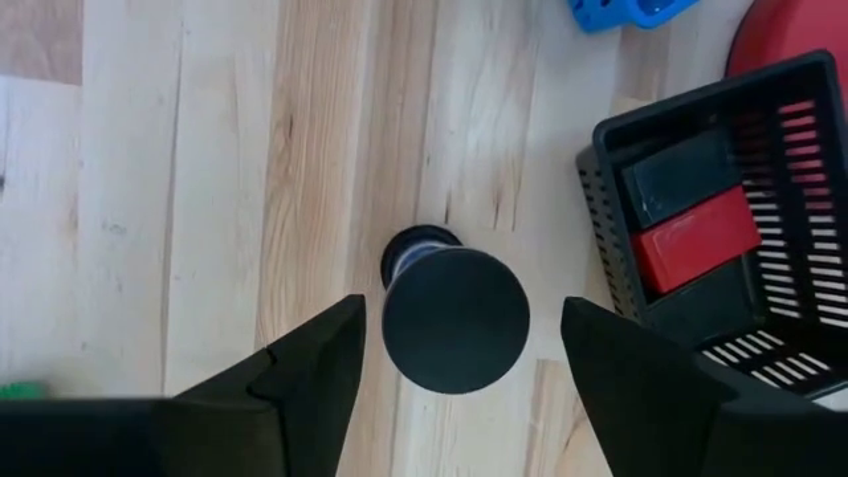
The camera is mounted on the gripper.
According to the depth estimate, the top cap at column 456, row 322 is 132 mm from the camera.
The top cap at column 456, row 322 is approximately 45 mm in width.
